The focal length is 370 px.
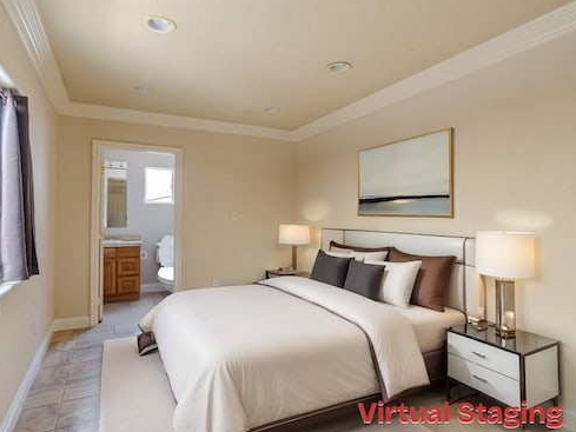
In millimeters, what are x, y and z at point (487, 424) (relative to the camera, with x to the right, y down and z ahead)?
(1237, 1293, 2275)

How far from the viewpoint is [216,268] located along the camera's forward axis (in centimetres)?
495

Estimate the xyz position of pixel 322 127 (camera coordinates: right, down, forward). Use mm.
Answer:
(444, -1137, 4777)

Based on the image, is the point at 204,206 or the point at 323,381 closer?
the point at 323,381

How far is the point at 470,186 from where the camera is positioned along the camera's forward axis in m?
2.88

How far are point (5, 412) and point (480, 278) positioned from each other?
316cm

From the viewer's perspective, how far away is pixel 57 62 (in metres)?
3.13

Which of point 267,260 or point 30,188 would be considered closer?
point 30,188

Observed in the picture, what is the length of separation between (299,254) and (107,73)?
3.11 metres

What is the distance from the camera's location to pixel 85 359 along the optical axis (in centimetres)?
334

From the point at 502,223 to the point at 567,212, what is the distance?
0.43m

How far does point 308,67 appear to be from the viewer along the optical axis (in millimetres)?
3162

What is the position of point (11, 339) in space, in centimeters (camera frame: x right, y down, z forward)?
(-169, 76, 233)

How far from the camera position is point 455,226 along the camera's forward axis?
3008 millimetres

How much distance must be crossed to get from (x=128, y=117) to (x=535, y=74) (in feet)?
13.5

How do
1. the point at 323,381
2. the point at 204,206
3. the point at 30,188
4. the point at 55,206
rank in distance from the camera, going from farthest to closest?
the point at 204,206 > the point at 55,206 > the point at 30,188 > the point at 323,381

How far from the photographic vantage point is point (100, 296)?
4.49 metres

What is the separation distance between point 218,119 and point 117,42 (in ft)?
6.93

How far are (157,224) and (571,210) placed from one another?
589 centimetres

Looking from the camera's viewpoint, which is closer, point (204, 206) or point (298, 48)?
point (298, 48)

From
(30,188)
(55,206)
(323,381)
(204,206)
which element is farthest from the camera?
(204,206)

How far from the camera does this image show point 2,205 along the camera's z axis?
7.31 feet

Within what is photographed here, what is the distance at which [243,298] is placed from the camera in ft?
10.1
